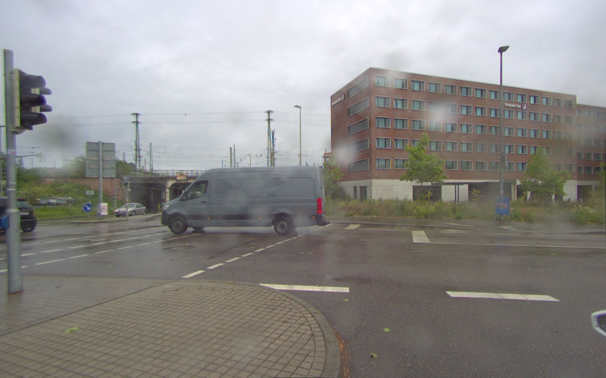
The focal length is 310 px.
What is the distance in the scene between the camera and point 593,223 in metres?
15.6

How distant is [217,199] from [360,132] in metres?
39.9

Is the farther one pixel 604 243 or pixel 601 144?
pixel 601 144

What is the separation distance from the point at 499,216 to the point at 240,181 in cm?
1345

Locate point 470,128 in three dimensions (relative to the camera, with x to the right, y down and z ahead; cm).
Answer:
(2801, -1021, 5277)

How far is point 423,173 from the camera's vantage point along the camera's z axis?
81.1 feet

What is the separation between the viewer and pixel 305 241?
38.7 feet

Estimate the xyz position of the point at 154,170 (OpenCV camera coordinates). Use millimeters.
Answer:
(-25119, -3302, 51813)

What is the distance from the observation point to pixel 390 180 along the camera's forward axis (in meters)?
47.6

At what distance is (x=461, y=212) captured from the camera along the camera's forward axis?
17.5 m

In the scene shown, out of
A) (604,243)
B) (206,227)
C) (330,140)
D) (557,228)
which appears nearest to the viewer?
(604,243)

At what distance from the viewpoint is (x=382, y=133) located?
47.1 metres

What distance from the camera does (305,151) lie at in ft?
65.3

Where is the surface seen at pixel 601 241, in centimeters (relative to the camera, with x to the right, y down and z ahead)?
(900, 146, 945)

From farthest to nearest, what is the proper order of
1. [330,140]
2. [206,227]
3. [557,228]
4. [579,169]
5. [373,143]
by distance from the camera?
[579,169] → [330,140] → [373,143] → [557,228] → [206,227]

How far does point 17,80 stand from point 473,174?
58.7 m

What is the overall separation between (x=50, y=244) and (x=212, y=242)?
195 inches

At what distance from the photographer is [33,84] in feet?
16.0

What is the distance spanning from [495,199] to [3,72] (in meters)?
18.7

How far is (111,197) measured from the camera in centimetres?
4797

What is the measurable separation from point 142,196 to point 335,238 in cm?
6494

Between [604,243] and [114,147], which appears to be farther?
[114,147]

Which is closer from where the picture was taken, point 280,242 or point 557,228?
point 280,242
